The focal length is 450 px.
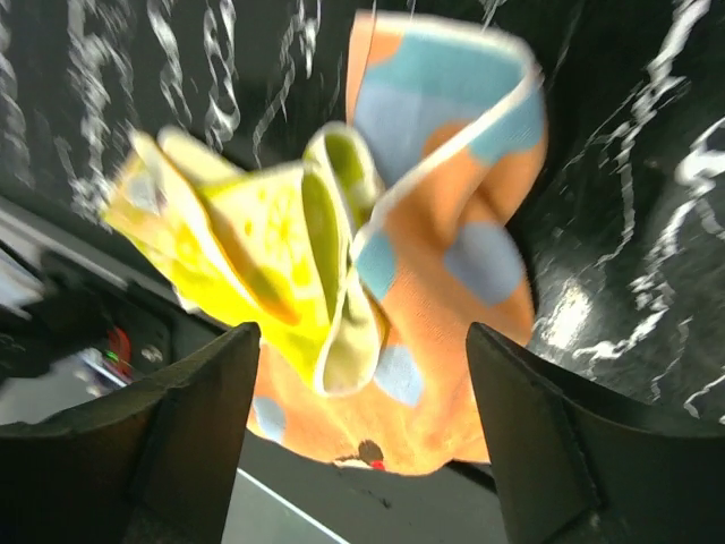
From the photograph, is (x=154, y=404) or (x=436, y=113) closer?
(x=154, y=404)

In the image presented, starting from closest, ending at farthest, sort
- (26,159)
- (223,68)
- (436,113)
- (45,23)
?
1. (436,113)
2. (223,68)
3. (45,23)
4. (26,159)

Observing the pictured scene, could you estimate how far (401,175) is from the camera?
255 mm

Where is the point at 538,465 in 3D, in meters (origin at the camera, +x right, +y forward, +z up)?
(0.035, 0.091, -0.039)

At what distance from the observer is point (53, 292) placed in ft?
1.309

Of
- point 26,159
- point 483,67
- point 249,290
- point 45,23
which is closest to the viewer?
point 483,67

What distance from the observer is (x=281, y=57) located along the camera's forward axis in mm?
278

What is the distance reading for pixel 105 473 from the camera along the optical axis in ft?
0.207

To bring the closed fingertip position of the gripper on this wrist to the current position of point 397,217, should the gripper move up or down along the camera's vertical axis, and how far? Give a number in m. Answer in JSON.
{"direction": "up", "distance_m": 0.048}

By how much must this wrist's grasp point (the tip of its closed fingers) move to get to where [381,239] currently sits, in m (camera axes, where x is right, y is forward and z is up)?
(0.008, 0.052, 0.036)

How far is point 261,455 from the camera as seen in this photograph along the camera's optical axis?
1.263 ft

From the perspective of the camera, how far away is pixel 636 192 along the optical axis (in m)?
0.210

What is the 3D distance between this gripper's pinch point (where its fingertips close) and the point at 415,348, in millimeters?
75

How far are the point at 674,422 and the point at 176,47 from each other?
360 mm

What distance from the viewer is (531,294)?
24.5cm

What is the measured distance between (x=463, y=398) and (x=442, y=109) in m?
0.154

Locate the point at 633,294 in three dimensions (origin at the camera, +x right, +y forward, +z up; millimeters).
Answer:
(134, 222, -9)

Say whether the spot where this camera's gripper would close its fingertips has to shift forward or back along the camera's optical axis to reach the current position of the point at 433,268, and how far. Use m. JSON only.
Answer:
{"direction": "forward", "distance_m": 0.063}

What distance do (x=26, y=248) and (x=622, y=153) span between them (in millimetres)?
568

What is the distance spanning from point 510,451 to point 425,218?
131mm

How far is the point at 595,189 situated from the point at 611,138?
0.024 metres

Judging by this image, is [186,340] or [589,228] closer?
[589,228]

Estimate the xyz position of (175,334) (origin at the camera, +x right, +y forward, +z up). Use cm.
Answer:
(-17.4, 40.0, -5.2)

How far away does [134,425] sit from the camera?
0.071 metres

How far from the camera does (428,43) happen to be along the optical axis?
0.230 metres

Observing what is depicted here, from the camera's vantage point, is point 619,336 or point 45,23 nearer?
point 619,336

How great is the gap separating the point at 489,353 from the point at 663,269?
0.142 m
